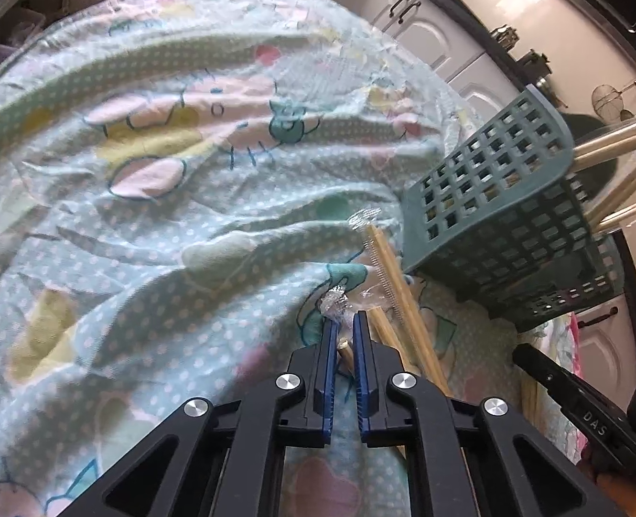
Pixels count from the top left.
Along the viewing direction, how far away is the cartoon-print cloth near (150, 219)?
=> 10.2 centimetres
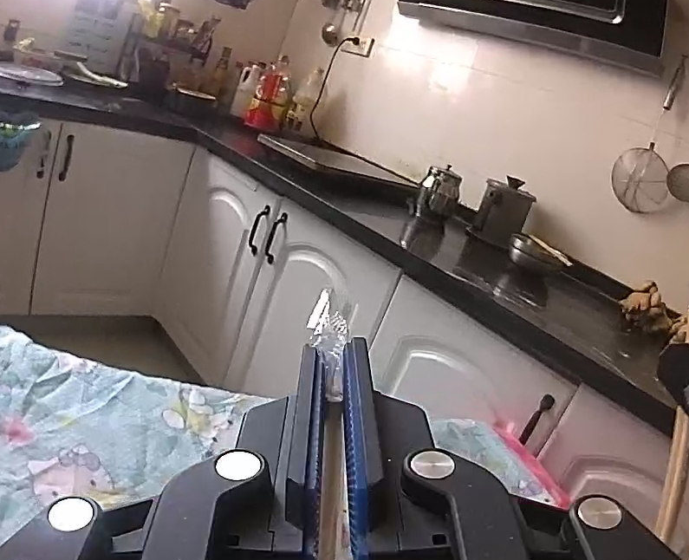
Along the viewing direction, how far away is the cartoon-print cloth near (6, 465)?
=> 39.1 centimetres
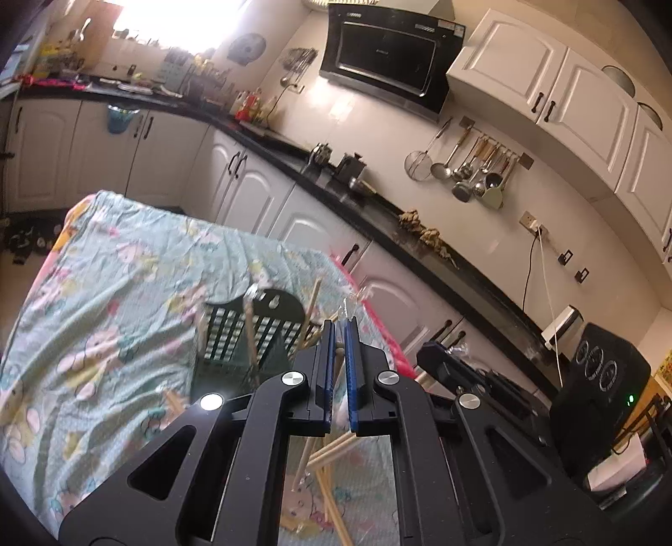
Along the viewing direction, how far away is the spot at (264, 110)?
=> 158.3 centimetres
